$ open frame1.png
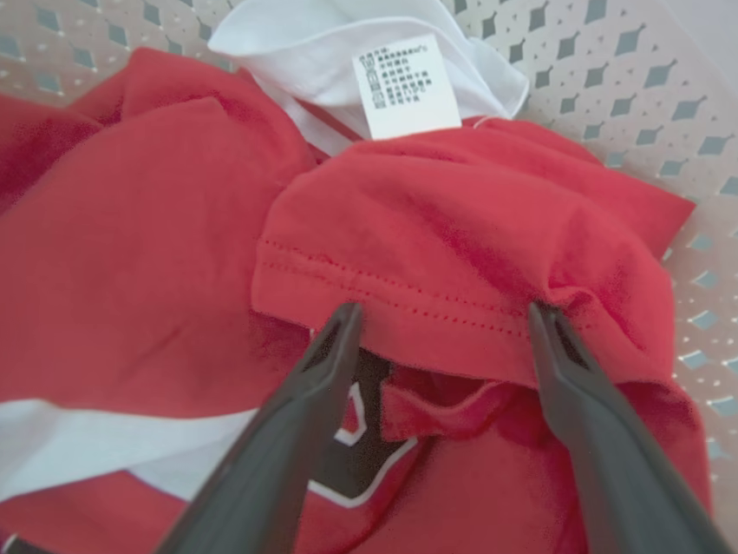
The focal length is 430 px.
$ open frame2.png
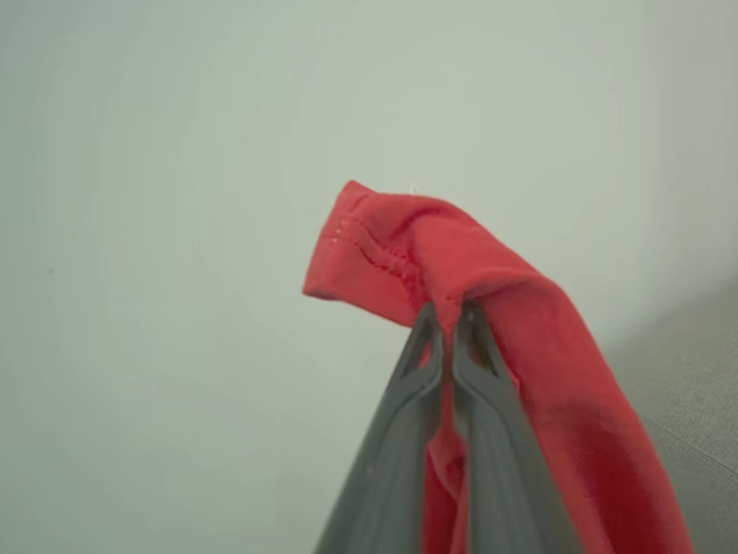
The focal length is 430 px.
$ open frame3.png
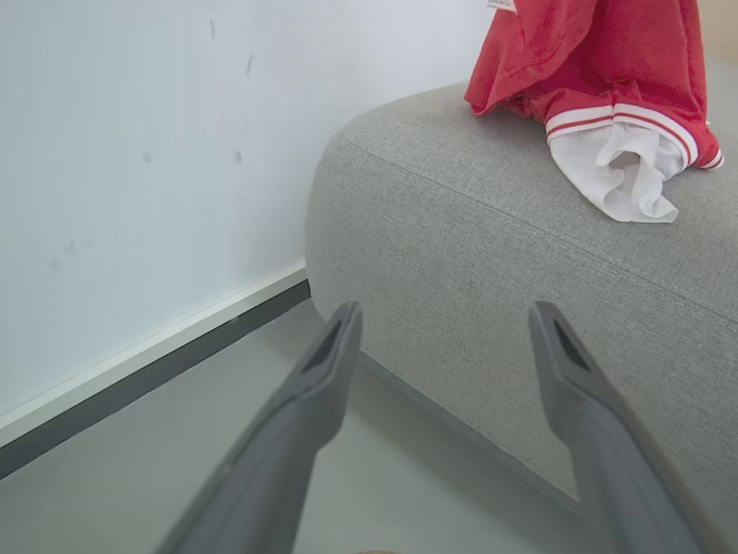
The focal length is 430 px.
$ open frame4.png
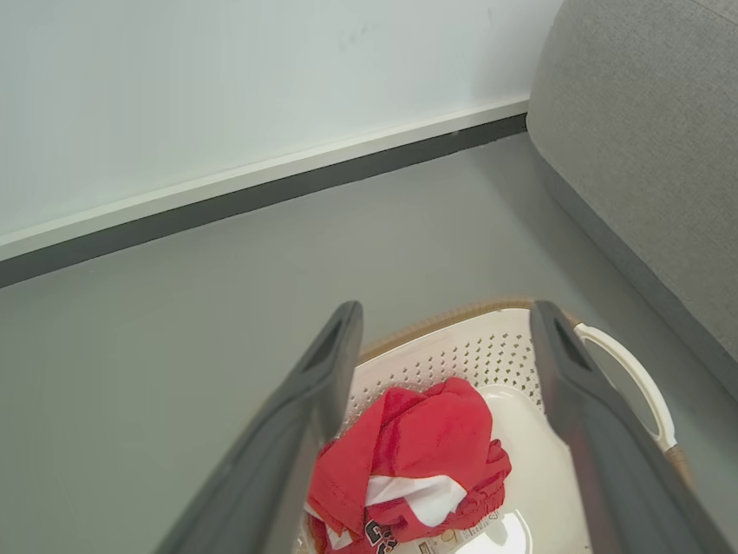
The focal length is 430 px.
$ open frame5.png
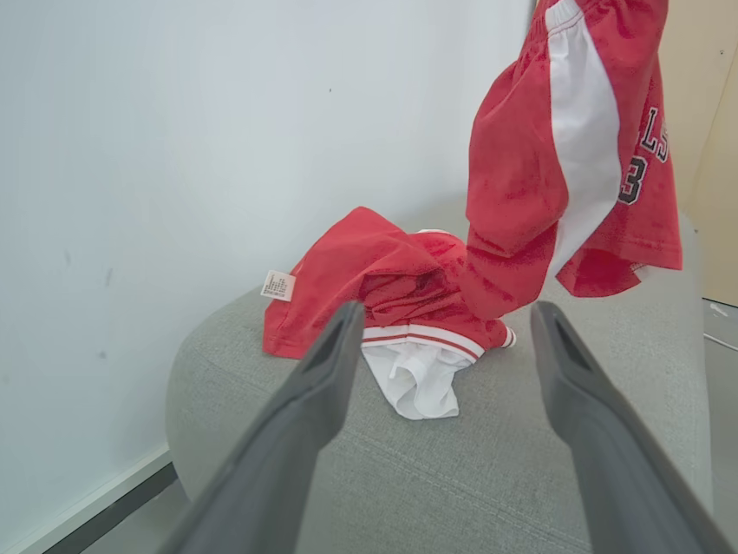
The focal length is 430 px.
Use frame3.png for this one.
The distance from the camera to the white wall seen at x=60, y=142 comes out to 39.4 cm.
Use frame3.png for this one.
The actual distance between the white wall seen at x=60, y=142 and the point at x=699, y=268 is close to 51.0 cm.
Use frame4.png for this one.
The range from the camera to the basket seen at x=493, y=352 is 39.8 cm.
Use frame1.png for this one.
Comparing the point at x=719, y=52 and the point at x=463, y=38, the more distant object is the point at x=463, y=38.
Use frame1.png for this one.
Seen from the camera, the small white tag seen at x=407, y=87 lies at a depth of 14.0 cm.
